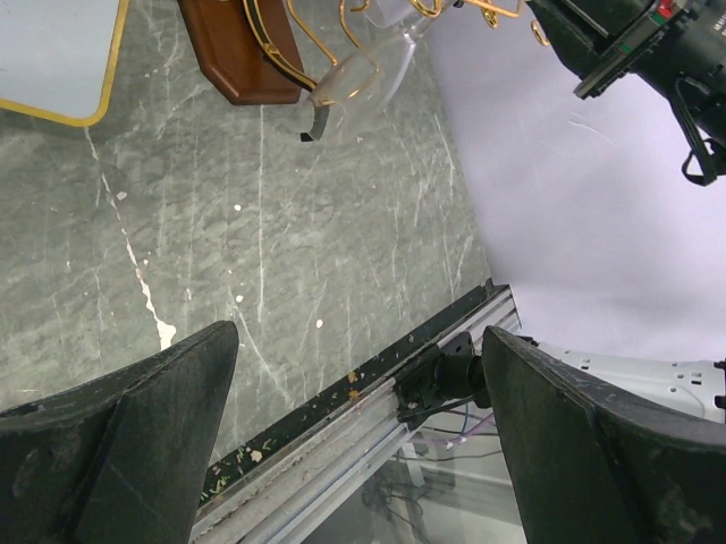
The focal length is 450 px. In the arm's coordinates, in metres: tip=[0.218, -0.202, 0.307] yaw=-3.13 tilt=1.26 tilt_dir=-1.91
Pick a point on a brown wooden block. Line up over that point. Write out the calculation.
Brown wooden block: pixel (233, 62)
Going straight down, the gripper lands at: (95, 358)
Error right in the image ≈ 0.081 m
Error up in the image ≈ 0.305 m
Image right, in the arm's axes = (cos(yaw), sin(yaw)) = (cos(-3.13), sin(-3.13)) = (-1.000, -0.012)
Image up, in the arm's axes = (-sin(yaw), cos(yaw)) = (0.012, -1.000)
Move = error right × image right + error up × image up = 0.081 × (-1.000, -0.012) + 0.305 × (0.012, -1.000) = (-0.077, -0.306) m
Goal = tip + move = (0.218, -0.202) + (-0.077, -0.306) = (0.141, -0.508) m
Distance to move = √((-0.077)² + (-0.306)²) = 0.316 m
Lined up before the move (within 0.02 m)? 0.316 ≥ 0.02, so no
